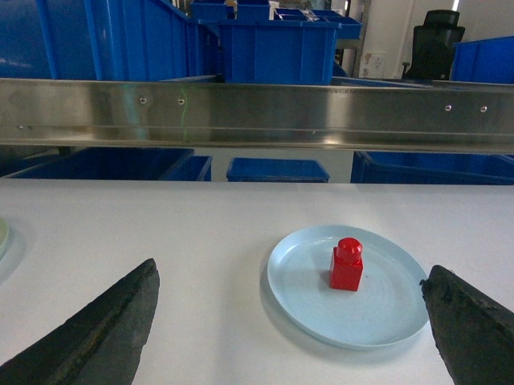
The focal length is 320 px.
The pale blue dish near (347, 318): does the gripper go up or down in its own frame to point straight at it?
For pointing at the pale blue dish near (347, 318), the required vertical shift in the gripper's own frame is down.
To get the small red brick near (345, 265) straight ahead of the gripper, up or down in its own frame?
In gripper coordinates, pointing straight at the small red brick near (345, 265) requires the gripper to move down.
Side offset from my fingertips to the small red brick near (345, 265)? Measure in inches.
3.0 inches right, roughly.
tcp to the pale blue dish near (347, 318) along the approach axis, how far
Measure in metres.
The pale blue dish near (347, 318) is 0.150 metres ahead.
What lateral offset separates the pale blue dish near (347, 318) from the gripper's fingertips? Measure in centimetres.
Roughly 7.5 centimetres right for the pale blue dish near (347, 318).
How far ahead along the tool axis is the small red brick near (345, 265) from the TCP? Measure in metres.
0.188 metres from the fingertips.
